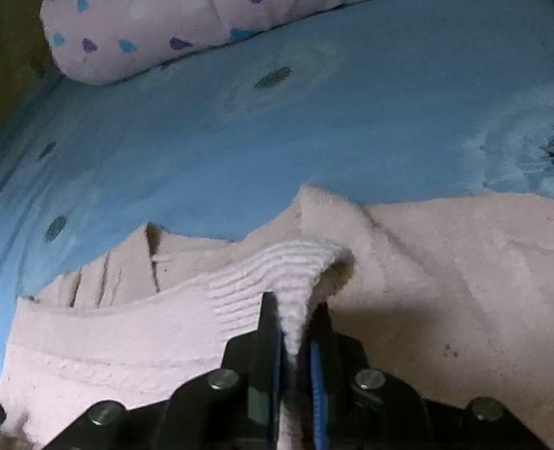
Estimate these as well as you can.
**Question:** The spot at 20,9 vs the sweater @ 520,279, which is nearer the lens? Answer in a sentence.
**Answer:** Between the spot at 20,9 and the sweater @ 520,279, the one more in the foreground is the sweater @ 520,279.

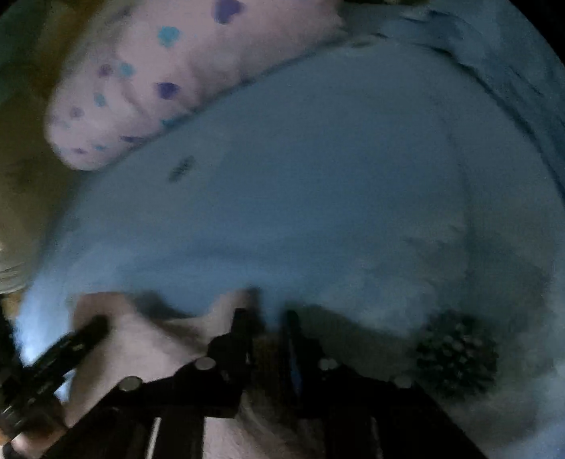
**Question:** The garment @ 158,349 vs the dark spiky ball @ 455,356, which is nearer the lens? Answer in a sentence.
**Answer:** Between the garment @ 158,349 and the dark spiky ball @ 455,356, the one more in the foreground is the dark spiky ball.

